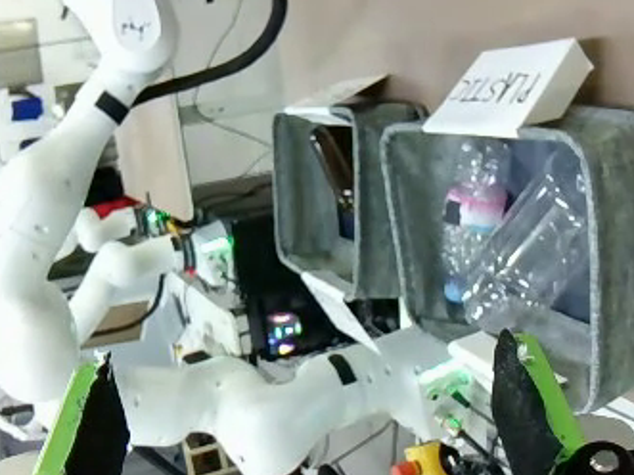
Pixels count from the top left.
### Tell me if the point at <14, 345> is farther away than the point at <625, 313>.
yes

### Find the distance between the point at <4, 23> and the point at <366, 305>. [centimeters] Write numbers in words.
five hundred twenty-eight centimetres

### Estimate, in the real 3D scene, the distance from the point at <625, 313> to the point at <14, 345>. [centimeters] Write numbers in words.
sixty-one centimetres

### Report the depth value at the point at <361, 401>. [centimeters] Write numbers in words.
ninety-nine centimetres

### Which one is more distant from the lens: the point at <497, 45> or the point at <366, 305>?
the point at <366, 305>

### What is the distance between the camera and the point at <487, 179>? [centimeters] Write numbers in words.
sixty-five centimetres

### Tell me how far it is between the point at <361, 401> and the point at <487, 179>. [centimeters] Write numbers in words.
forty-six centimetres

